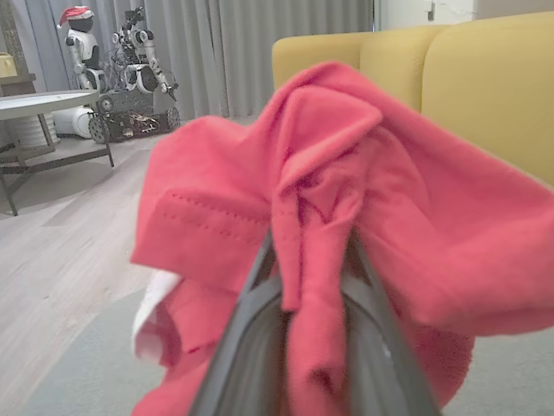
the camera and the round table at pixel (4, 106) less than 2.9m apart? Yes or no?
yes
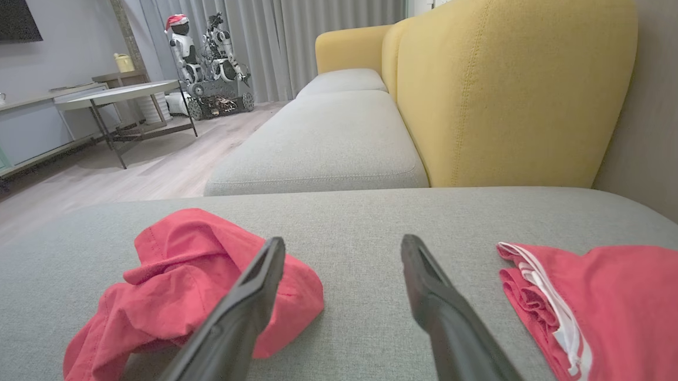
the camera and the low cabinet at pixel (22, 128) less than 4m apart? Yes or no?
yes
